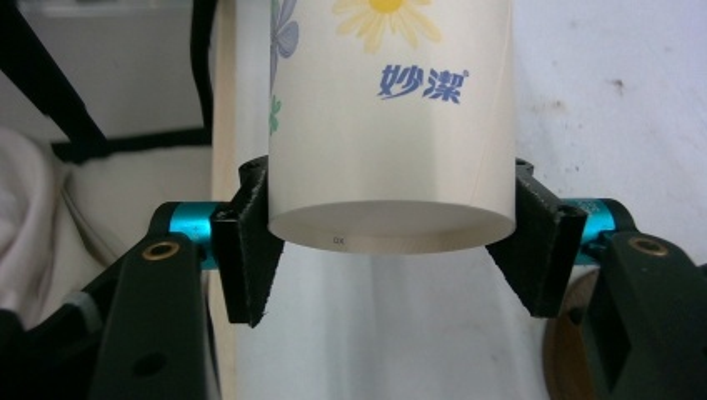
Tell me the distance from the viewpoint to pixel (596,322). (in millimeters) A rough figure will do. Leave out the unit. 74
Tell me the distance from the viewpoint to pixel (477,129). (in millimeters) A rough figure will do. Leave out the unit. 75
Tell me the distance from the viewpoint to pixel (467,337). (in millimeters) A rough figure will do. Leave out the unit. 172
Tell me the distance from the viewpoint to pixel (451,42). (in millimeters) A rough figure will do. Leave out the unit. 73
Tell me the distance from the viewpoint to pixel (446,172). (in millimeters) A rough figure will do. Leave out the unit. 70
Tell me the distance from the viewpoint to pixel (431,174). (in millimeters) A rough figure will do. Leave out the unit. 70
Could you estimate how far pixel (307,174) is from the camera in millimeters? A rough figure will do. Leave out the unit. 74
